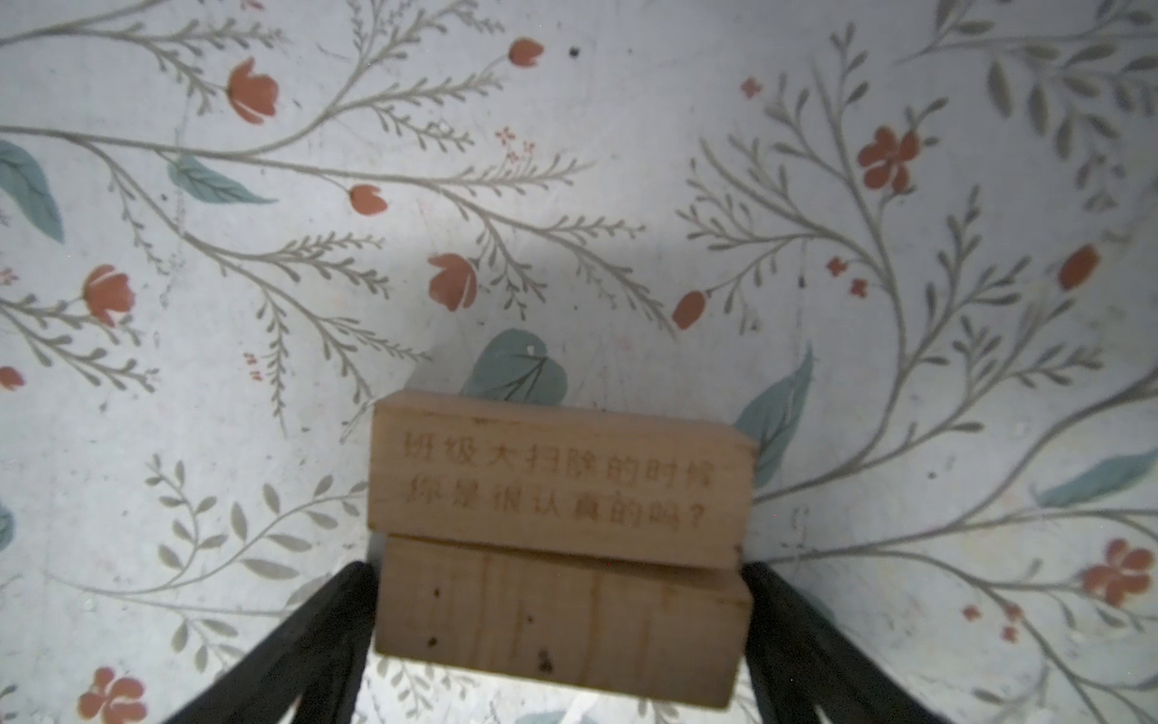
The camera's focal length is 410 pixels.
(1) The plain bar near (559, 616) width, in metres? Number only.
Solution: 0.025
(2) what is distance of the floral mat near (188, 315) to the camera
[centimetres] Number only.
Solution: 9.1
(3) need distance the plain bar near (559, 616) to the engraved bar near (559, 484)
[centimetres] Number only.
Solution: 2.6
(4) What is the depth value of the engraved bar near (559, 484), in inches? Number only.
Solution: 3.1
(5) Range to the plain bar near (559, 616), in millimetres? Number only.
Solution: 81
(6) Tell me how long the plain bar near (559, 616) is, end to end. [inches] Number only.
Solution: 2.9
